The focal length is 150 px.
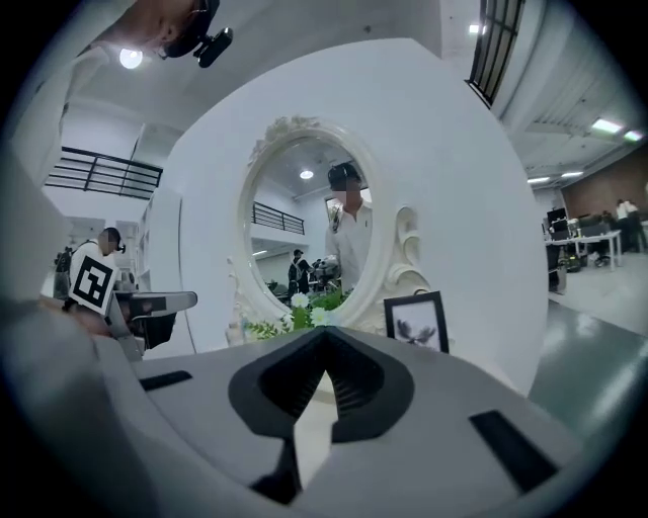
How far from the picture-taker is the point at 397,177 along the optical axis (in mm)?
323

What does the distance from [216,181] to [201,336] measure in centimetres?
101.5

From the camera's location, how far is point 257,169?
0.52 m

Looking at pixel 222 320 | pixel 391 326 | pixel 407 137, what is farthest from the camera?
pixel 222 320

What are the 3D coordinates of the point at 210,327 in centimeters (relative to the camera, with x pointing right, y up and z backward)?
(-67.6, -43.1, -72.1)

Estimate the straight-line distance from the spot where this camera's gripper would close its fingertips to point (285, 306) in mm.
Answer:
401

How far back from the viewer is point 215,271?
2.130 ft

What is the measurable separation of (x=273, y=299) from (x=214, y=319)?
50.5 cm

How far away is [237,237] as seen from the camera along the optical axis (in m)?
0.53

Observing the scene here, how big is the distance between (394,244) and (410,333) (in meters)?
0.19

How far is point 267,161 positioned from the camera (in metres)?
0.51

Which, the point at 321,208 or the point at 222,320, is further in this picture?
the point at 222,320

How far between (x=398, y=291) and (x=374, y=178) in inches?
10.55

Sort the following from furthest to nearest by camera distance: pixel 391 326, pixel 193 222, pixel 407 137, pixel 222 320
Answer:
pixel 193 222, pixel 222 320, pixel 407 137, pixel 391 326

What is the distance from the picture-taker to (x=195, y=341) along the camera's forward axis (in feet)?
2.97

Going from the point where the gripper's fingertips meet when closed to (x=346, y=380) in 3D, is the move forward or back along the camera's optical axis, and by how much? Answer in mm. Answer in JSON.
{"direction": "back", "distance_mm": 29}

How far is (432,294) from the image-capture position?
0.27 metres

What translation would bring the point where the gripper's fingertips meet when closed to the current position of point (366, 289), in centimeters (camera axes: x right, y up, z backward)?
(9.9, -2.8, -22.8)

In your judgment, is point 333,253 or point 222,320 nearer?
point 333,253

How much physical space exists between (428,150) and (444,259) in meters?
0.27

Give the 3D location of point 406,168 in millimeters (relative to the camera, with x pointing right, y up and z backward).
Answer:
(197, 208, -316)

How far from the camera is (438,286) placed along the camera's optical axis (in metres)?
0.28

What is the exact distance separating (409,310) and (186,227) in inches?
56.10

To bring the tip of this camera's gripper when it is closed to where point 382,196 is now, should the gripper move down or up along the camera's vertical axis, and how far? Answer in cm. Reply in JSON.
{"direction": "up", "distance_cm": 18.5}

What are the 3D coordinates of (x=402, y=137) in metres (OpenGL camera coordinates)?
(0.203, 0.308, -0.319)

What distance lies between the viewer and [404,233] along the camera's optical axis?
0.30 meters
